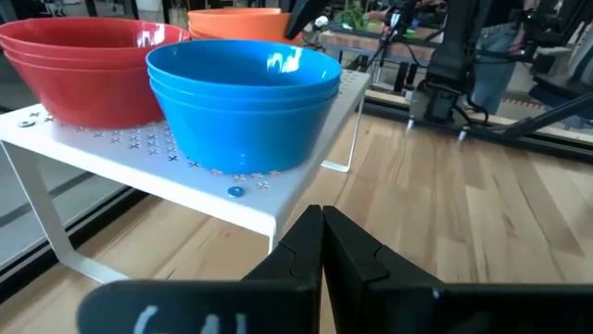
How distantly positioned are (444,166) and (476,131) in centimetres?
16.9

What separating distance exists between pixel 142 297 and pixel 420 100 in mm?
772

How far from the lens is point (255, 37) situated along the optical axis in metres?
0.284

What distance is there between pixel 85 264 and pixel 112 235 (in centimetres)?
4.5

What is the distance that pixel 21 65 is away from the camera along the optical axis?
18.8cm

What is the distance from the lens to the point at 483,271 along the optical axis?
0.346 m

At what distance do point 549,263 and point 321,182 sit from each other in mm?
305

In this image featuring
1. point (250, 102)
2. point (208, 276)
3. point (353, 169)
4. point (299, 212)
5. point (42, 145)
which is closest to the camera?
point (250, 102)

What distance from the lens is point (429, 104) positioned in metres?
0.670

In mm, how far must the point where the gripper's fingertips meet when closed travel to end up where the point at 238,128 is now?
78

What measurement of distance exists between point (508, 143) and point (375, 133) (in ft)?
0.919

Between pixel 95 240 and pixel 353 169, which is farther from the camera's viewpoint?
pixel 353 169

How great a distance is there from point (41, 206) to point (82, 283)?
8.6cm

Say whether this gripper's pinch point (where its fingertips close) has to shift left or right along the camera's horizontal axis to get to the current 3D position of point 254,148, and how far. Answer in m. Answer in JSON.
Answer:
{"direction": "left", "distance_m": 0.036}

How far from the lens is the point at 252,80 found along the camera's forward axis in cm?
25.1

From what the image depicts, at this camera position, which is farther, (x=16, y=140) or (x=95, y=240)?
(x=95, y=240)

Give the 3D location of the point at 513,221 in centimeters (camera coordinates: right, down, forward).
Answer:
(30.6, 7.3, 42.3)

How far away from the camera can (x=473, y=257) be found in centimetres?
36.2

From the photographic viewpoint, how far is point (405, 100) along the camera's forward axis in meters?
0.771

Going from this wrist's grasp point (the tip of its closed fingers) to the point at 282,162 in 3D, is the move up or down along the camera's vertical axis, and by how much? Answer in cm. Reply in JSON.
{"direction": "up", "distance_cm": 2.4}

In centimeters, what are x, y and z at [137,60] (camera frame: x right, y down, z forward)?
(-10.6, -7.2, 19.6)

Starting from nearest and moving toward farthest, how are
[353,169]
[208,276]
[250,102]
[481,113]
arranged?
[250,102] < [208,276] < [353,169] < [481,113]

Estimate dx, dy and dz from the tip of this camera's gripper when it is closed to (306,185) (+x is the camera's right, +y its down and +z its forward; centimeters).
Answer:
(-0.5, -0.9, 9.4)

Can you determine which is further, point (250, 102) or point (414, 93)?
point (414, 93)

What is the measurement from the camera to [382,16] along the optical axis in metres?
1.696

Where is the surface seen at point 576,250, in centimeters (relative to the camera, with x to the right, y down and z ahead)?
(35.9, 10.4, 38.3)

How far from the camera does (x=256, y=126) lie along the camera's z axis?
6.30 inches
